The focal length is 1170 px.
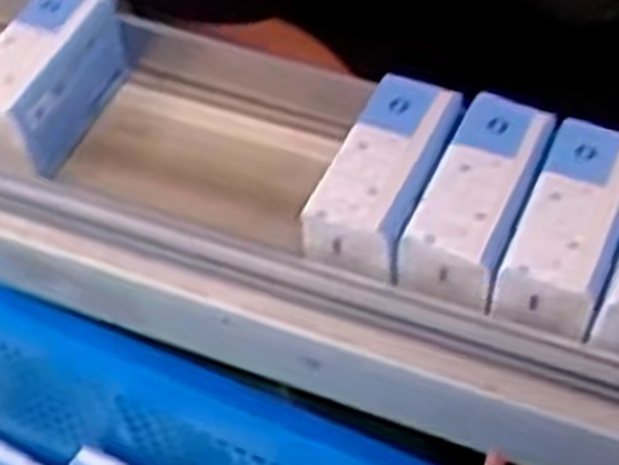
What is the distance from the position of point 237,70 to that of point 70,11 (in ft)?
0.455

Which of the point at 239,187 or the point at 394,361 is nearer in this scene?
the point at 394,361

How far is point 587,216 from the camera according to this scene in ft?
2.495

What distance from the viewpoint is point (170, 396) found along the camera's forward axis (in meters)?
0.815

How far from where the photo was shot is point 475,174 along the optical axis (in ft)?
2.581

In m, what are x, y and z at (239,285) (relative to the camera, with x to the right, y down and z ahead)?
(-0.050, 0.038, 0.828)

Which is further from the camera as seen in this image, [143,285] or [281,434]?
[143,285]

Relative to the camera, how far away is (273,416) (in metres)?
0.769

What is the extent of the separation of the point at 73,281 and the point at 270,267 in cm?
19.0

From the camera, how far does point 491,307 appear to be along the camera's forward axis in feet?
2.462

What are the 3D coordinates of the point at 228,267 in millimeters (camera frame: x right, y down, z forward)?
(-57, 24, 820)

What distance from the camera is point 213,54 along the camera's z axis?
0.934 metres

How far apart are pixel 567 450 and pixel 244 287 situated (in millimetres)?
251

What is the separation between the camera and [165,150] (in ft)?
3.092

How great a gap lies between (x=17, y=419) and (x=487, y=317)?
1.530 ft

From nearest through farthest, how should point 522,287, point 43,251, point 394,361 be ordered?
point 522,287
point 394,361
point 43,251

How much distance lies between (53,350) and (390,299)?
261 mm

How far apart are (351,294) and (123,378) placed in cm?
18.0

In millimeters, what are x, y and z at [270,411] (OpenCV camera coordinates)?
(-26, 119, 770)

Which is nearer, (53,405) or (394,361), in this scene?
(394,361)

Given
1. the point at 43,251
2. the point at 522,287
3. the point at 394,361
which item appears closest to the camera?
the point at 522,287

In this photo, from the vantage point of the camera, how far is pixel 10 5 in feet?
3.376

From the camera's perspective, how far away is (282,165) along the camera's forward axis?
0.929 metres
